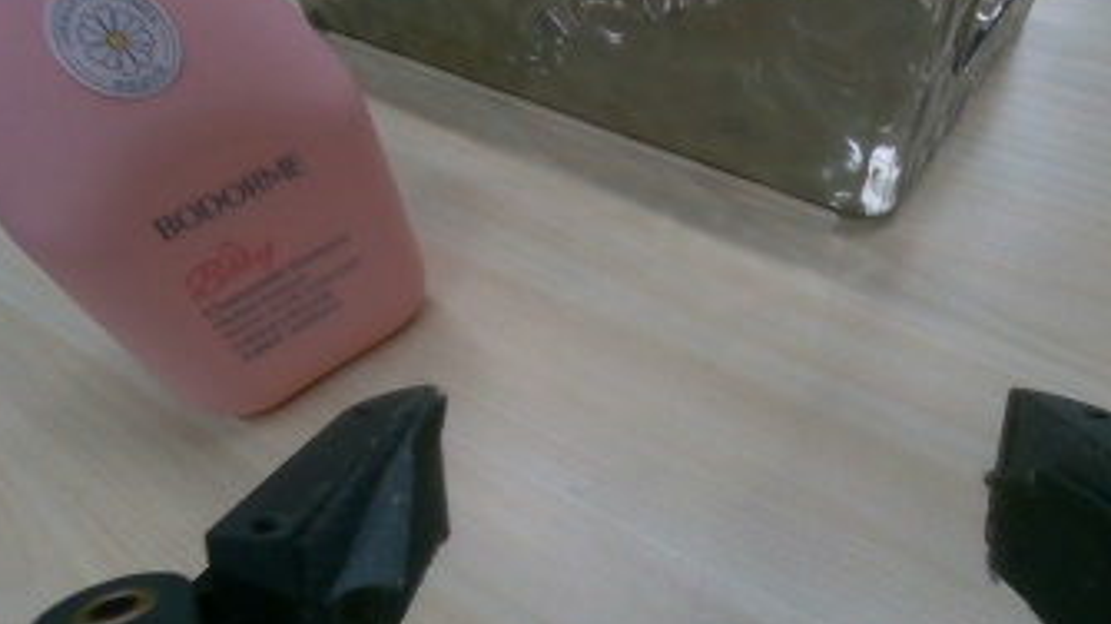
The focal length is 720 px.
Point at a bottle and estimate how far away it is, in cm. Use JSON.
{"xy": [164, 134], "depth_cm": 12.7}
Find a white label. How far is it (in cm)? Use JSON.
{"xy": [111, 34], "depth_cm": 11.7}
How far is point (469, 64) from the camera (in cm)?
26.1
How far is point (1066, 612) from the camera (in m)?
0.083
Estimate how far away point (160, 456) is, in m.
0.178
